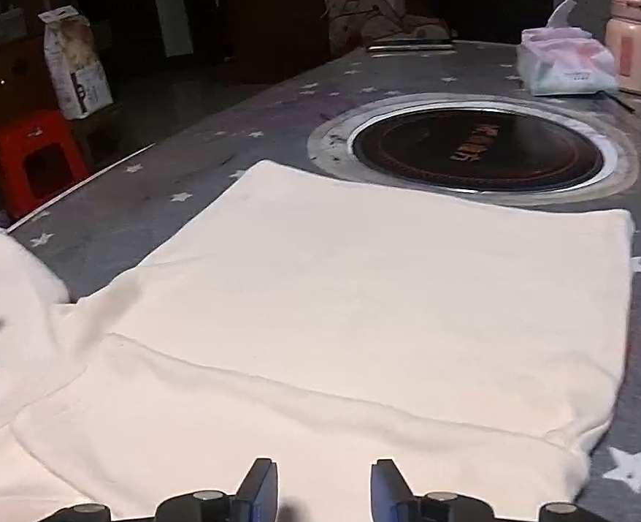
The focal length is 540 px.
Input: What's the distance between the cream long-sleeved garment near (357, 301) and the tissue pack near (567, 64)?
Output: 0.502 metres
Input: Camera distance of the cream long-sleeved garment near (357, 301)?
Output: 0.276 metres
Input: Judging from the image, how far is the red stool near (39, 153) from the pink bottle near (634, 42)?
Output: 1.924 metres
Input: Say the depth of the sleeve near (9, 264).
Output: 0.364 metres
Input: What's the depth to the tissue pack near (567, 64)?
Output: 0.591 metres
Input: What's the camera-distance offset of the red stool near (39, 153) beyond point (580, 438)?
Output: 1.657 metres
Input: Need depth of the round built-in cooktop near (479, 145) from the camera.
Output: 0.488 metres
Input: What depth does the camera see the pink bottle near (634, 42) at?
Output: 0.598 metres
